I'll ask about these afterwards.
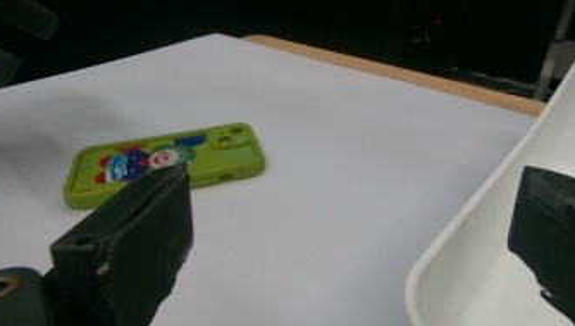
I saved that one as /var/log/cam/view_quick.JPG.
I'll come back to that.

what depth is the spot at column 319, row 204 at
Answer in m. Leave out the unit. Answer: 0.276
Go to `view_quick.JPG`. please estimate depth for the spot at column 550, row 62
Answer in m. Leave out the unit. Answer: 1.413
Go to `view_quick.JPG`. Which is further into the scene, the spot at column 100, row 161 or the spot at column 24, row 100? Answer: spot at column 24, row 100
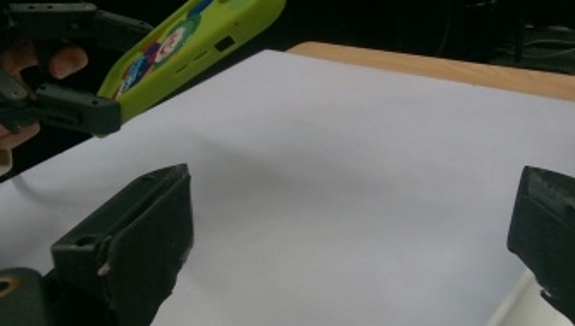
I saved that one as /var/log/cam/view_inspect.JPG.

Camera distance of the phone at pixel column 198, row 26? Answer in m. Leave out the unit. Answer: 0.213
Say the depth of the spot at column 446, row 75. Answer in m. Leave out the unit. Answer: 0.495
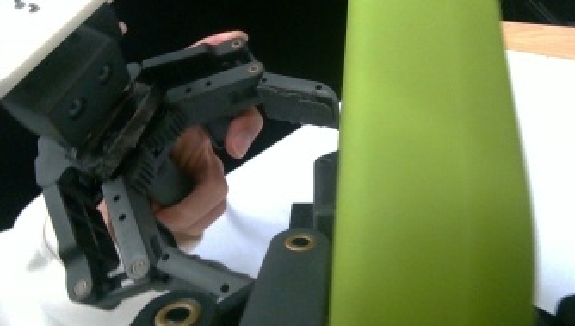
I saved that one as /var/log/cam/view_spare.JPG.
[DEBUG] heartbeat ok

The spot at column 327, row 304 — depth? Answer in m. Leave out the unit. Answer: 0.061
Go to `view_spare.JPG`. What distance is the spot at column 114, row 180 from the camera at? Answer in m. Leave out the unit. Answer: 0.163
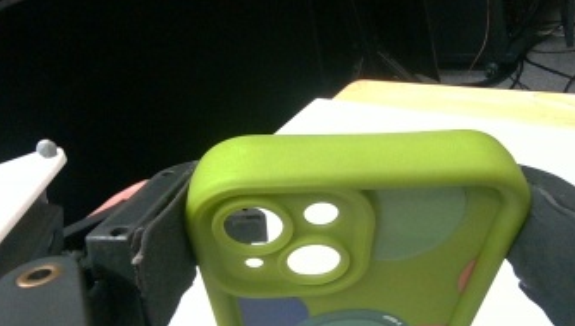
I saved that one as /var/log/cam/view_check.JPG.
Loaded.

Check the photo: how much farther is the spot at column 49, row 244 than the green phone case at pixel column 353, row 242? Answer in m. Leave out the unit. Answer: 0.077
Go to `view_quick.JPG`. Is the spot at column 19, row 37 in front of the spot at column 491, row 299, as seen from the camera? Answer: no
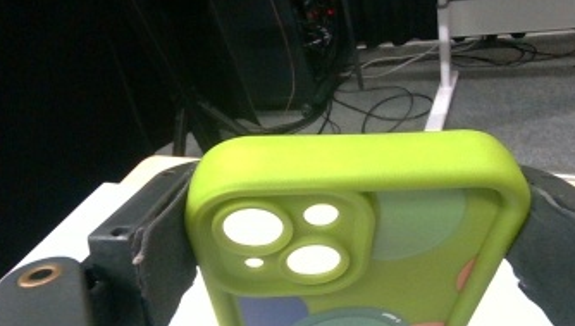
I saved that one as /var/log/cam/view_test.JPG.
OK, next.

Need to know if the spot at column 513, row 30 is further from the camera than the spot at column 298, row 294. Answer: yes
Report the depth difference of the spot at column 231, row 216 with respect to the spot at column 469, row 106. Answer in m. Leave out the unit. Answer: -1.480
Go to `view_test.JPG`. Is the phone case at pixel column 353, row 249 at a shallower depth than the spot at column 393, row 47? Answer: yes
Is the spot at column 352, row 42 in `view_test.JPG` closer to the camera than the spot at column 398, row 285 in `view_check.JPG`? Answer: no
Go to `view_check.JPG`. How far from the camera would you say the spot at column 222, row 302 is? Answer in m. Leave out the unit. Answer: 0.098
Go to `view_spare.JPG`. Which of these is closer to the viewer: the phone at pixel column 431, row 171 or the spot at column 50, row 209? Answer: phone at pixel column 431, row 171
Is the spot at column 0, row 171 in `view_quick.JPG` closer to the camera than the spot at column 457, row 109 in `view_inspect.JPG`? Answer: yes
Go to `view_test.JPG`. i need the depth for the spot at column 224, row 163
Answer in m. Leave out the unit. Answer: 0.077
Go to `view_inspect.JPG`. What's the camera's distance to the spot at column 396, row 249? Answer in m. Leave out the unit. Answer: 0.265
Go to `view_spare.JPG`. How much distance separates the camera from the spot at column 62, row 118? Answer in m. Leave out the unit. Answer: 0.152
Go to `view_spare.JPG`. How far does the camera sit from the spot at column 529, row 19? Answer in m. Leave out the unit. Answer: 1.313
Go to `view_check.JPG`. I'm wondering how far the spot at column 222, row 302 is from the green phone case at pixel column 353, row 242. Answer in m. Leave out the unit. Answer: 0.039
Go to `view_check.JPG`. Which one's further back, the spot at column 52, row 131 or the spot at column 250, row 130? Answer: spot at column 250, row 130
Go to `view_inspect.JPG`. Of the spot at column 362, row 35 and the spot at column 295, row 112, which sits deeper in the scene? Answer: spot at column 362, row 35
